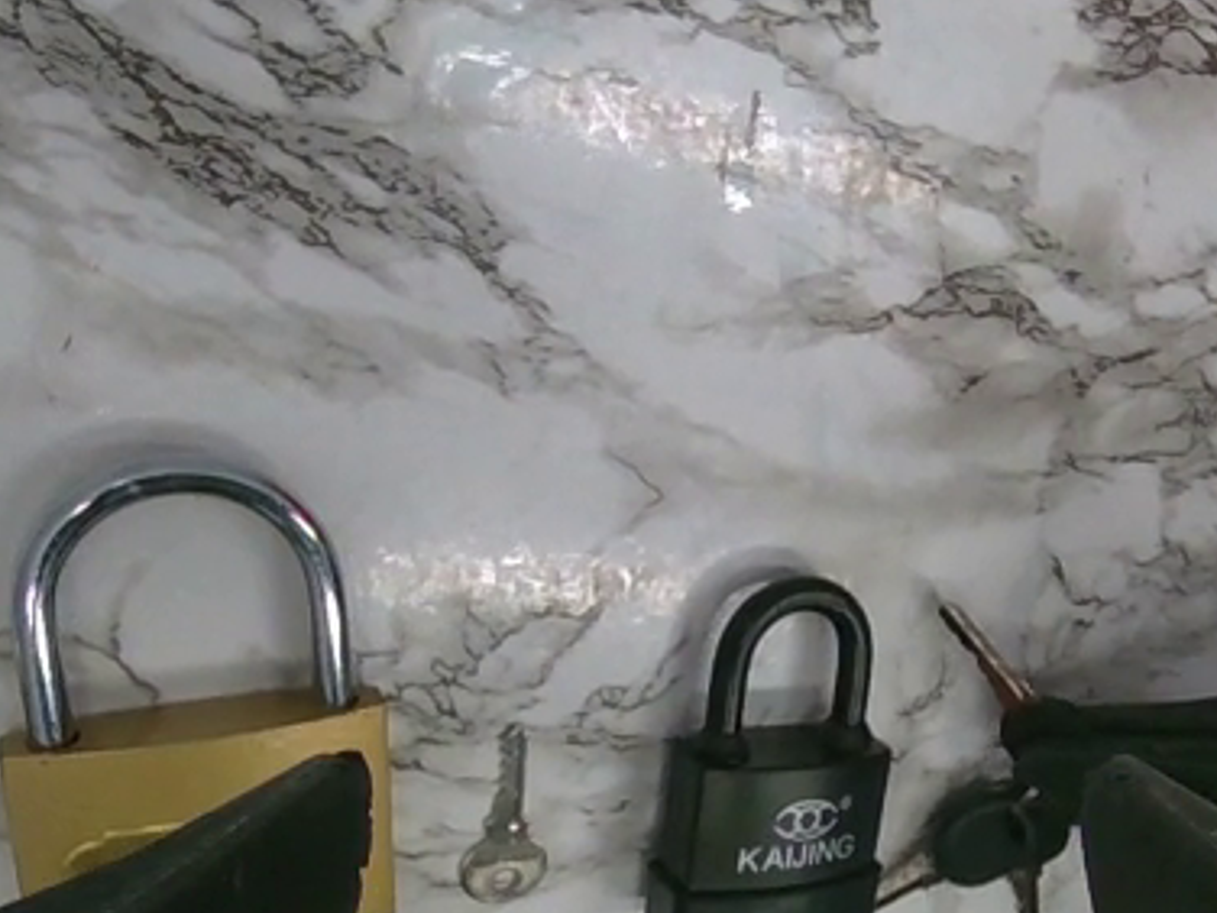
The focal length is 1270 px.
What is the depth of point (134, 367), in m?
0.217
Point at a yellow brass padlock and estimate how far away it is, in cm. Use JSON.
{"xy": [95, 791], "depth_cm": 22.4}
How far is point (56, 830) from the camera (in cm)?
22.4
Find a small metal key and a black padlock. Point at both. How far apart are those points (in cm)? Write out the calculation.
Small metal key: at (503, 866), depth ≈ 29.0 cm
Black padlock: at (771, 817), depth ≈ 29.0 cm
Gap across the image ≈ 6.2 cm
Depth gap = 29.0 − 29.0 = 0.0 cm
Straight-line distance = √(gap across the image² + depth gap²) = √(6.2² + 0.0²) = 6.2 cm
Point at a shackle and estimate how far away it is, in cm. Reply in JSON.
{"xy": [43, 687], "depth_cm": 21.8}
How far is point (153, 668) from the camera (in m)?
0.236
